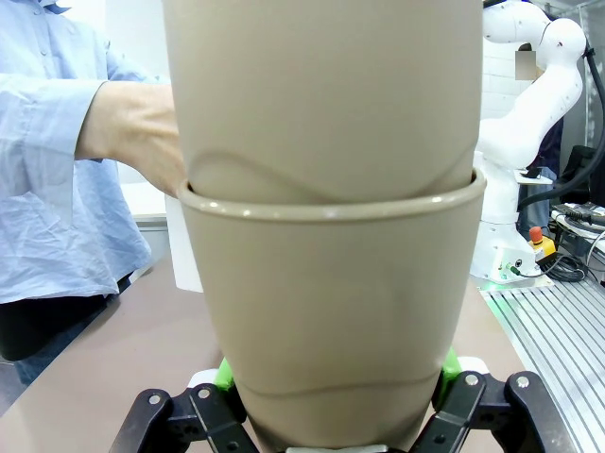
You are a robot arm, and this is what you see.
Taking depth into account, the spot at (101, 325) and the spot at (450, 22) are 56 centimeters apart.
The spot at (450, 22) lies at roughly 5 centimeters from the camera.
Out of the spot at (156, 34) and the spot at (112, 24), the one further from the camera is the spot at (156, 34).
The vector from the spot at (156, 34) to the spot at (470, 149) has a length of 265 centimeters.
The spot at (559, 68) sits 58 centimeters from the camera.
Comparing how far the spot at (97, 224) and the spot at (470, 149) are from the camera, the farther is the spot at (97, 224).
